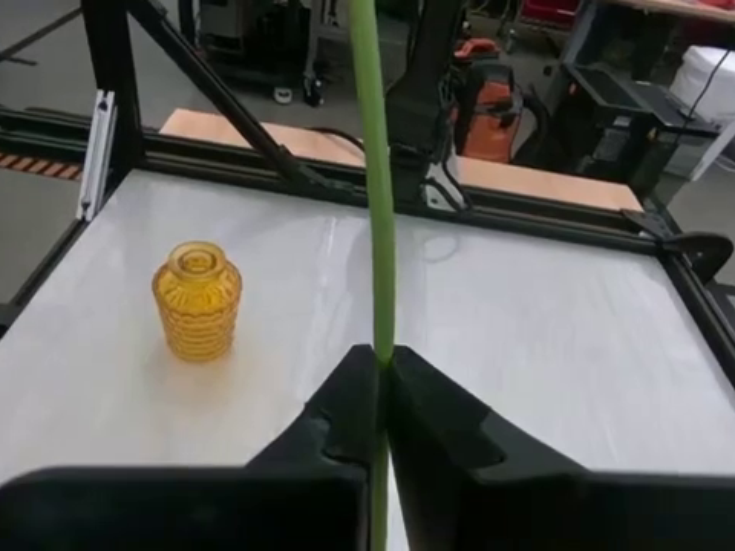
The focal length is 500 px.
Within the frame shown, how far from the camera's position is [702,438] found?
1.590 ft

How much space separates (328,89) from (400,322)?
2.692 m

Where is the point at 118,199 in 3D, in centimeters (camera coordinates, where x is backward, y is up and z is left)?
(-58.3, 9.2, 30.4)

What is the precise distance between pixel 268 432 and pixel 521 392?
0.244 metres

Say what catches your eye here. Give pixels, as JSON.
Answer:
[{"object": "thin green stem", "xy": [372, 199]}]

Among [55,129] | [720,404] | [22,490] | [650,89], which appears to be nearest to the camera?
[22,490]

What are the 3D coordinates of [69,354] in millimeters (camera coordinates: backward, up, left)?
(-419, -70, 264)

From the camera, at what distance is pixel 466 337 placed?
52.3 cm

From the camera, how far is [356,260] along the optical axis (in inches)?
22.83

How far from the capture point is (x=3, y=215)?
1.690 m

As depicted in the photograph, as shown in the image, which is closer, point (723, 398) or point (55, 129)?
point (723, 398)

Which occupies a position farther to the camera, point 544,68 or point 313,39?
point 544,68

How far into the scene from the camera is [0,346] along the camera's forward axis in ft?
1.347

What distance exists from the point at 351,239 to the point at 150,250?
9.14 inches

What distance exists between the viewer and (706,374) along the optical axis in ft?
1.800

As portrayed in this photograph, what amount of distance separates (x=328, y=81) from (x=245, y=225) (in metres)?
2.657

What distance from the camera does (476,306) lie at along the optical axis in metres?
0.561

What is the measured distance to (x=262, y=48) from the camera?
2.747 meters
